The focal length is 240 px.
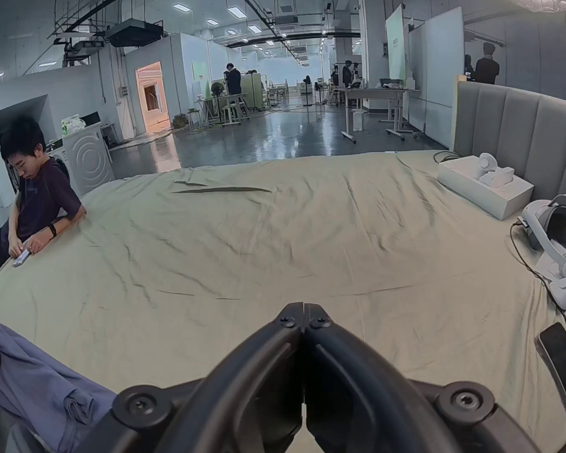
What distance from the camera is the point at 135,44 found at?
15.446 ft

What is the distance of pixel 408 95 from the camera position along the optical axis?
331.8cm

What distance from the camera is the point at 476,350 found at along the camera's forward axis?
9.22 inches

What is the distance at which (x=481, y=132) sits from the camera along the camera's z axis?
26.31 inches

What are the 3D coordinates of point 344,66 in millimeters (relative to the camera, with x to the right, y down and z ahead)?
(1633, -4395, 5351)

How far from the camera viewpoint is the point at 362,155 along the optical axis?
3.213ft

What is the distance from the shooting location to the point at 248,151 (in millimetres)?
3176

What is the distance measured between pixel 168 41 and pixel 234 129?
4.03 metres

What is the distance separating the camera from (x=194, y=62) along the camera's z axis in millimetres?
5646

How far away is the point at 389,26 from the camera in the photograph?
9.507 ft

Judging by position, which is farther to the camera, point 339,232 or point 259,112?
point 259,112

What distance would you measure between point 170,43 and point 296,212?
7.66 meters

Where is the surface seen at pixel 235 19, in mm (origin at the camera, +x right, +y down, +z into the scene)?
(-1568, -6128, 5168)

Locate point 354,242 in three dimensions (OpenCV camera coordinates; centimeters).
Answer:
(15.2, 3.5, 48.8)

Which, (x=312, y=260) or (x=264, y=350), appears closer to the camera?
(x=264, y=350)

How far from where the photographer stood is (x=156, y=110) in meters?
6.31

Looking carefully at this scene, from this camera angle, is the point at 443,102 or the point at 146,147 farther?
the point at 146,147

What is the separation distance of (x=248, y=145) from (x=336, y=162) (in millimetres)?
2856

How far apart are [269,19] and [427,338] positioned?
810.6cm

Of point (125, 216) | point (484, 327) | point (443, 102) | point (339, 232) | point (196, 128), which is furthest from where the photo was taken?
point (196, 128)

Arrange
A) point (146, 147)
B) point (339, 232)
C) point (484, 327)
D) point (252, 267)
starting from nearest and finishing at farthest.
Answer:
1. point (484, 327)
2. point (252, 267)
3. point (339, 232)
4. point (146, 147)

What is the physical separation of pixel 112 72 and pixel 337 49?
6751mm

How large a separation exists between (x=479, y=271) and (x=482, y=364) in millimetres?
204
